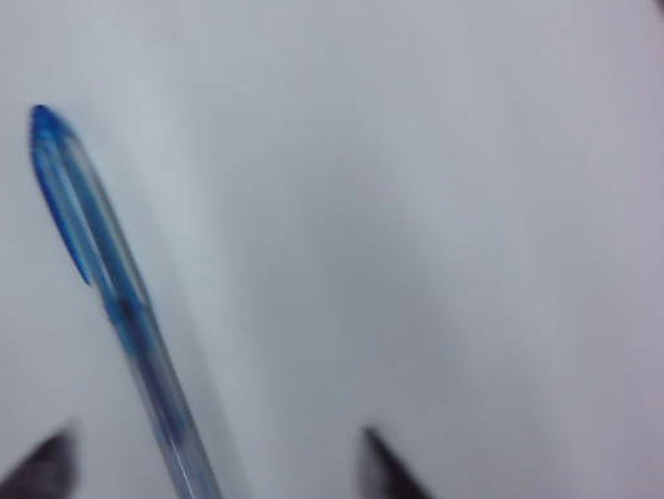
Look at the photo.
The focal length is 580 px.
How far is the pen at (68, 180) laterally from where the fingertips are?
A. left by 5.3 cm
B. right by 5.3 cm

A

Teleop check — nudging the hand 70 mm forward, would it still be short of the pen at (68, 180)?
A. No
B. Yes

B

